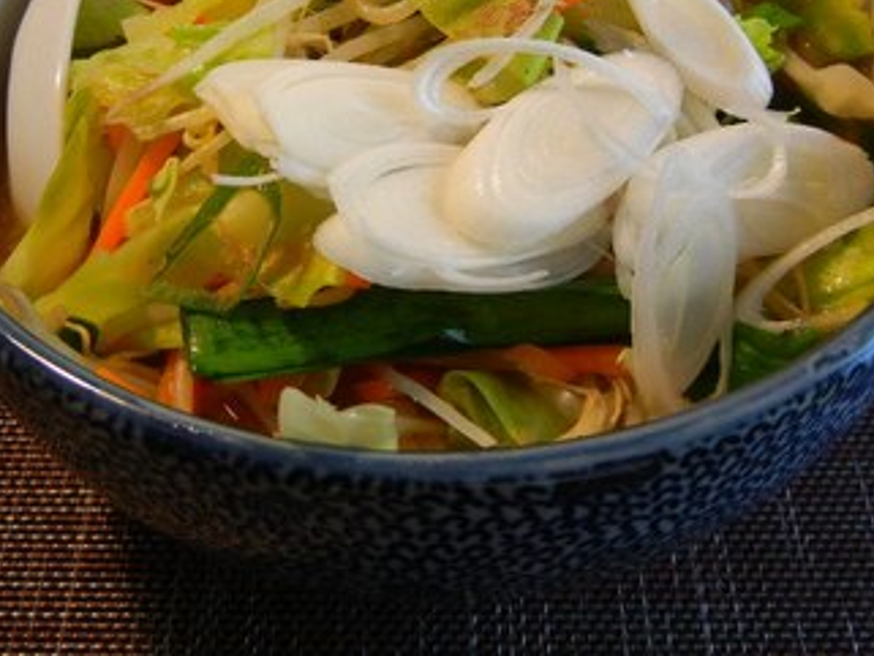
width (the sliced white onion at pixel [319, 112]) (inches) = 1
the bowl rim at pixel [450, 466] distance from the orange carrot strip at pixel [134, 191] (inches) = 5
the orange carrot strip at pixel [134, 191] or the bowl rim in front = bowl rim
